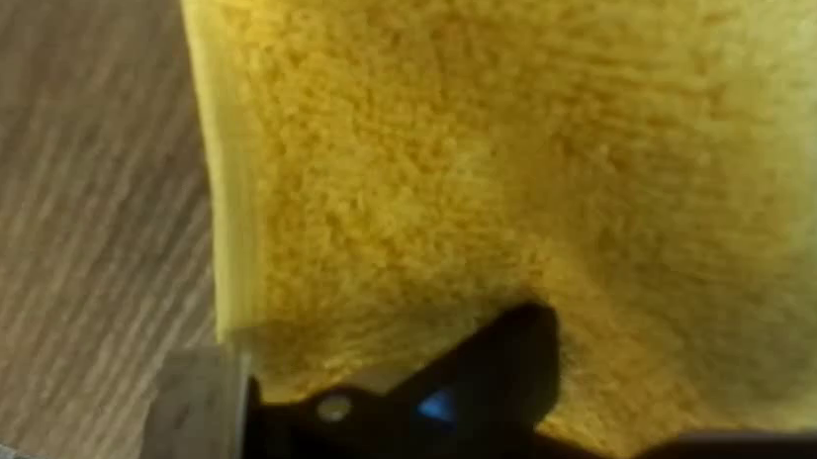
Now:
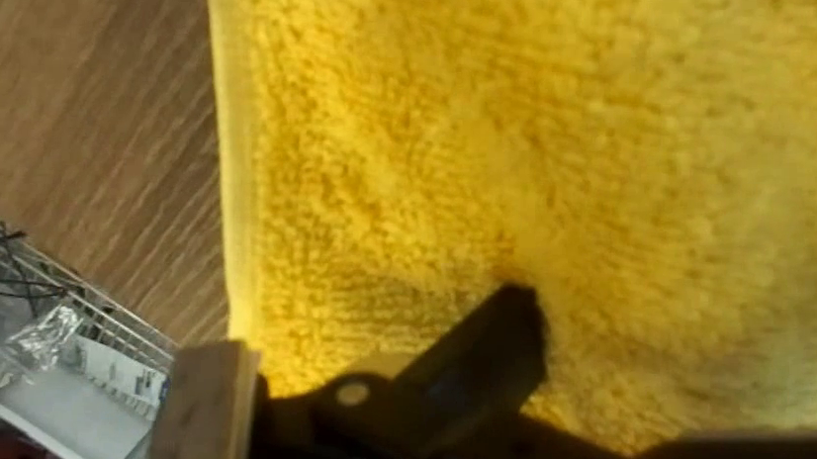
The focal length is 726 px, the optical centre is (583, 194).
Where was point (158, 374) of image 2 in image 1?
out of view
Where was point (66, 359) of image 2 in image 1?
out of view
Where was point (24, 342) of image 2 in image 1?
out of view
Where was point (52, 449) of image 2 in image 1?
out of view
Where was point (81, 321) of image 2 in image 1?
out of view
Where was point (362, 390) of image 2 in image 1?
on the gripper
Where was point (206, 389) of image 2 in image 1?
on the gripper
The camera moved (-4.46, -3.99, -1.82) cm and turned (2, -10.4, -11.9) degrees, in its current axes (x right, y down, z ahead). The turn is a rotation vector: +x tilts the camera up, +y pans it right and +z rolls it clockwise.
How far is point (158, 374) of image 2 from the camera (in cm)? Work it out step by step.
In image 1: out of view, so can't triangulate
Estimated depth ≈ 114.9 cm
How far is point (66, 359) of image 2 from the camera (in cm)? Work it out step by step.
In image 1: out of view, so can't triangulate
Estimated depth ≈ 113.5 cm
